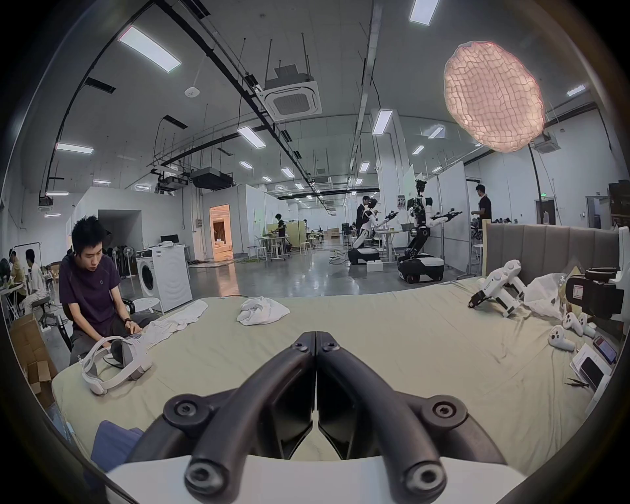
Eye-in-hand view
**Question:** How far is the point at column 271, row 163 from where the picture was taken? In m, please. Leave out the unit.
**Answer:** 7.295

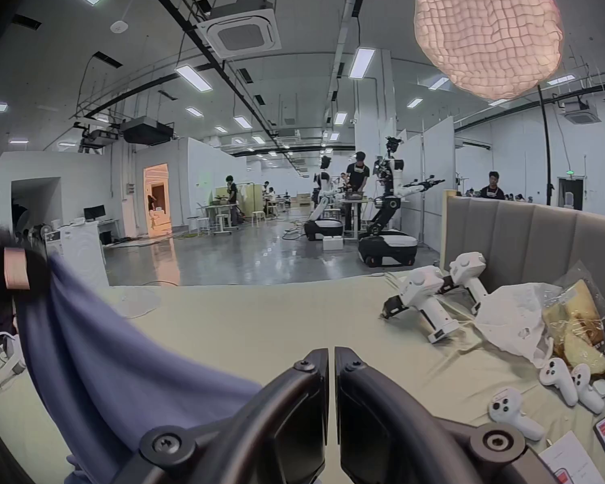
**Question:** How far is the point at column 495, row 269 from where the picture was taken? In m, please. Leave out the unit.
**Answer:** 0.585

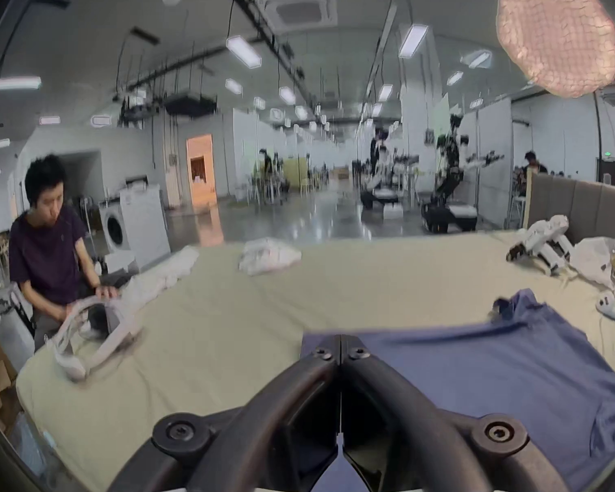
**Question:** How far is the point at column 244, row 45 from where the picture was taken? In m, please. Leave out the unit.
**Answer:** 3.102

